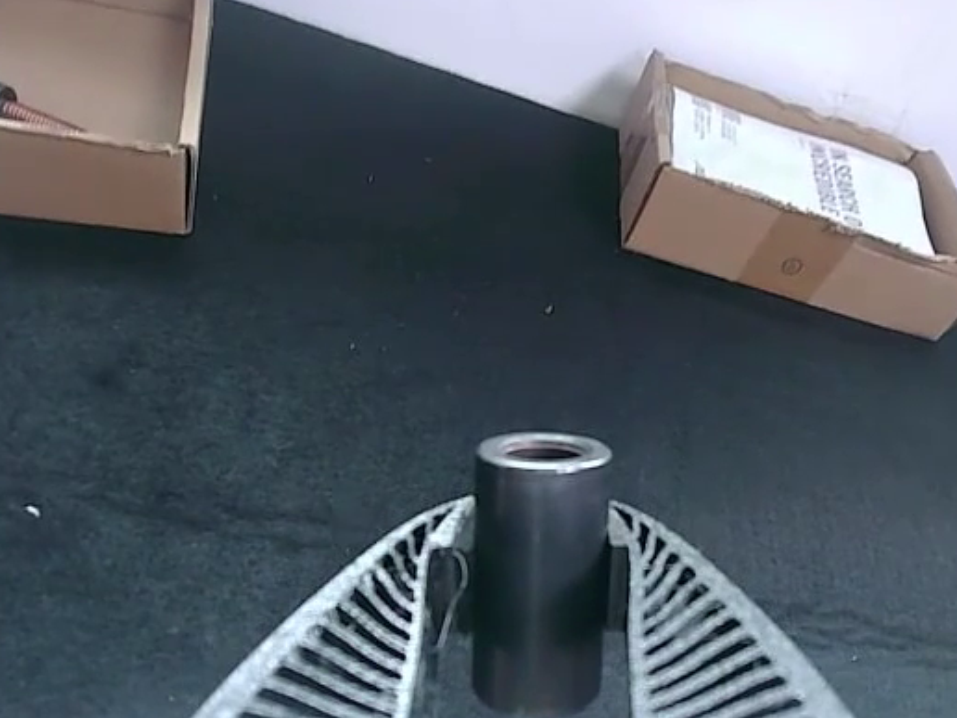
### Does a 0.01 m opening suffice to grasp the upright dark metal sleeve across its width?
No

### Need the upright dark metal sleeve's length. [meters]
About 0.041 m

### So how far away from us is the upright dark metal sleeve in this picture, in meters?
About 0.120 m

